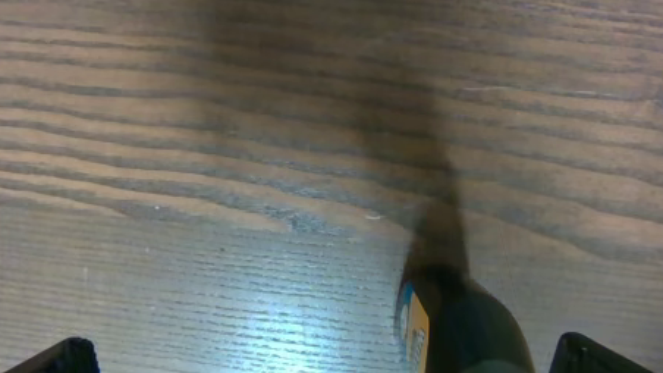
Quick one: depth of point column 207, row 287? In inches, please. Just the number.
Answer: 8.4
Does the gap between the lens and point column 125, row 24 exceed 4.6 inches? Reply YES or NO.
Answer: YES
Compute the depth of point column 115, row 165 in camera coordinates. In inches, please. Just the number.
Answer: 8.3
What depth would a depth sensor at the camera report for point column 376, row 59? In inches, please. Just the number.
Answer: 8.3
